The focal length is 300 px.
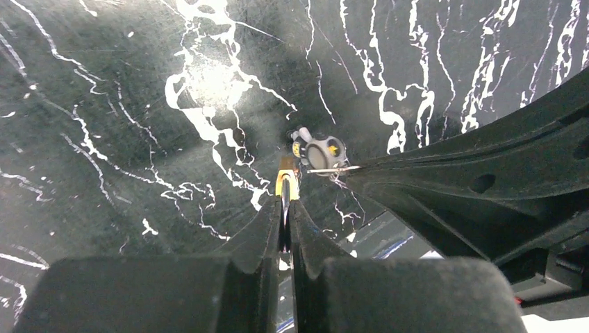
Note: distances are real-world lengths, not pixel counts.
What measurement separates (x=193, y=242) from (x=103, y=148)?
0.314ft

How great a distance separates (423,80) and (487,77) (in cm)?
9.6

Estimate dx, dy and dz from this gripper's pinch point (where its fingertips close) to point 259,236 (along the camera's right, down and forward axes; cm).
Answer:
(-0.7, 0.3, -5.6)

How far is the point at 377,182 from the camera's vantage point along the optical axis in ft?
0.50

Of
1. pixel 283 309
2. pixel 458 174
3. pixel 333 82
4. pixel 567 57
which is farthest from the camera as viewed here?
pixel 567 57

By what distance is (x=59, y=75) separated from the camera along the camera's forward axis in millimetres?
151

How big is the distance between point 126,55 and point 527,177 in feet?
0.62

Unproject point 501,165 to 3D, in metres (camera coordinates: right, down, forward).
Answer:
(0.075, -0.001, 0.105)

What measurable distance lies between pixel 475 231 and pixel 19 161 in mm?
230

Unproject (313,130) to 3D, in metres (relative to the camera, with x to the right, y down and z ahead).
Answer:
(0.019, -0.030, 0.238)

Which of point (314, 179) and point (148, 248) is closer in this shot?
point (148, 248)

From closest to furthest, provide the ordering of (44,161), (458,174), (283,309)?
(458,174), (44,161), (283,309)

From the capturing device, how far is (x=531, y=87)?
1.163 ft

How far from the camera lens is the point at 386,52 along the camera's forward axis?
237mm

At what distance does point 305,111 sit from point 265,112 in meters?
0.03

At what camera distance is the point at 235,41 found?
18.3 centimetres

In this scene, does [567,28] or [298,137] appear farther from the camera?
[567,28]

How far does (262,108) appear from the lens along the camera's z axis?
210 mm

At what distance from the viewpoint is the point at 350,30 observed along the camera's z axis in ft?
0.70

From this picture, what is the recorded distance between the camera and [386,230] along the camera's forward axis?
34.4 cm

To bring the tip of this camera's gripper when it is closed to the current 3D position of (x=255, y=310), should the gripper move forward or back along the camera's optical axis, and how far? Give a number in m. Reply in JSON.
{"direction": "back", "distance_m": 0.089}

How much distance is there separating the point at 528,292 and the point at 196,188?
18.8 cm

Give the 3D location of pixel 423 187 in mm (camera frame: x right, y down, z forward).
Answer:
(58, 8, 130)

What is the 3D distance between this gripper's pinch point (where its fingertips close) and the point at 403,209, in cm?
6.4

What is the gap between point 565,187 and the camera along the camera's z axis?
0.08 metres

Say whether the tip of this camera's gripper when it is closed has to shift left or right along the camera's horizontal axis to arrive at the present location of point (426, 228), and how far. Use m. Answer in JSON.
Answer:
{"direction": "right", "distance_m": 0.074}

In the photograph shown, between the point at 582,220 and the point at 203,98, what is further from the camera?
the point at 203,98
